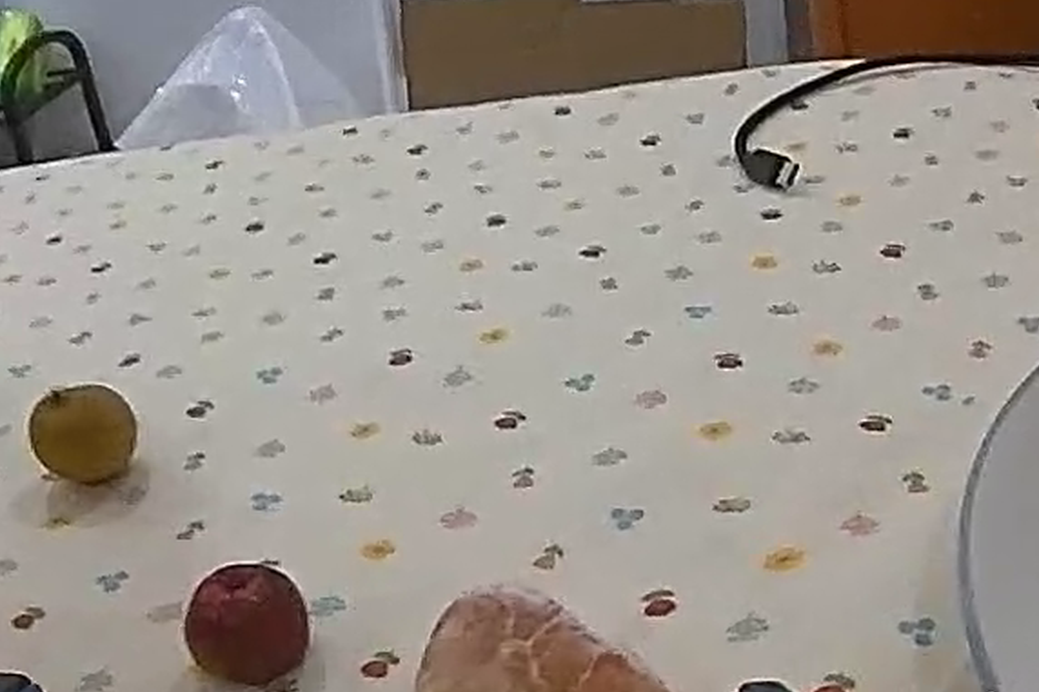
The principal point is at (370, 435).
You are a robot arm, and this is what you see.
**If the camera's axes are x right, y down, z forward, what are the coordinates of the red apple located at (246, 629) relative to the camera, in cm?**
-2.7, 5.0, 26.4

